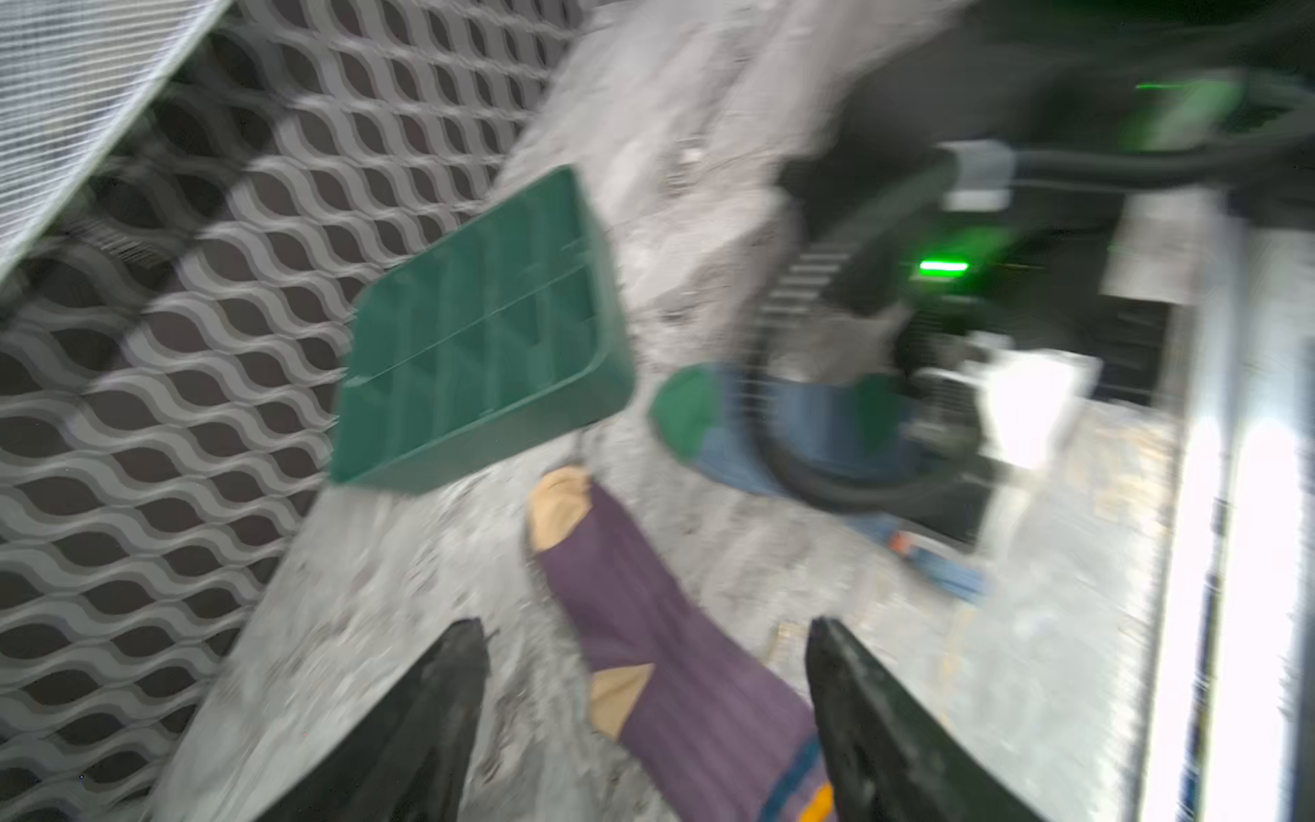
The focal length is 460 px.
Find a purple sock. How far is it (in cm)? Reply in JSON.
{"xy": [662, 604], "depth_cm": 32.5}
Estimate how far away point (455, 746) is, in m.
0.079
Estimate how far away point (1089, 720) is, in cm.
22.6
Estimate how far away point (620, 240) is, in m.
0.503
